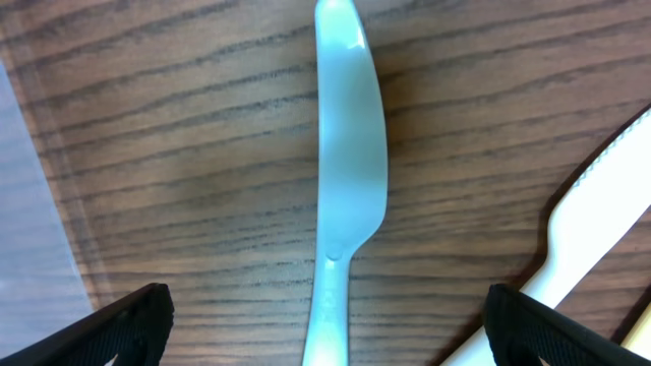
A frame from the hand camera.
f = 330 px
The distance between the lens and the surface at (x=375, y=262) is 12 centimeters.
distance from the surface at (x=322, y=80) to the surface at (x=331, y=208) is roughly 4 centimeters
The surface at (x=490, y=110) lies at roughly 10 centimeters from the camera.
